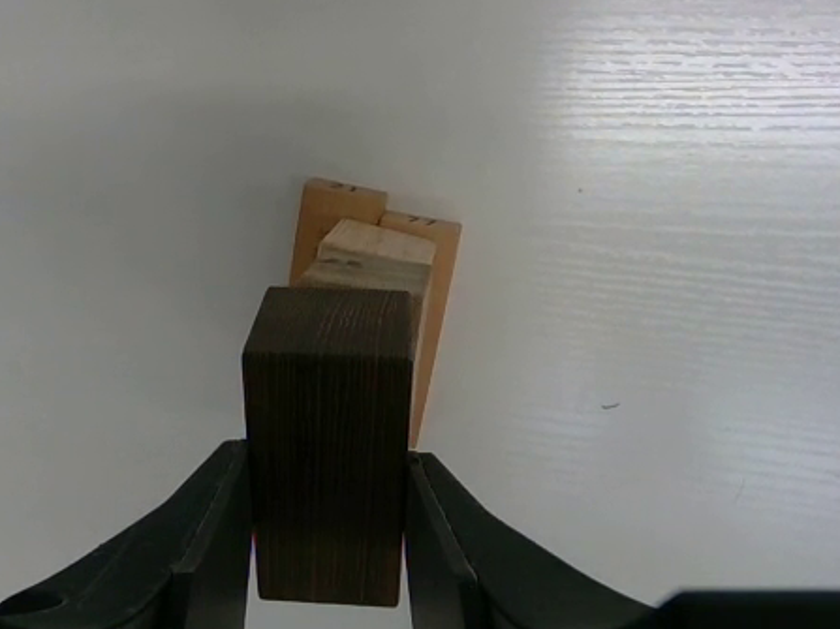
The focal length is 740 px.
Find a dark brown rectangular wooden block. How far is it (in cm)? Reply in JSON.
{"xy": [327, 359], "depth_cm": 12.5}
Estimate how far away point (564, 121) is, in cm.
21.4
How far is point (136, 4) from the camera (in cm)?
22.7
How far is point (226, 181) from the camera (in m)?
0.24
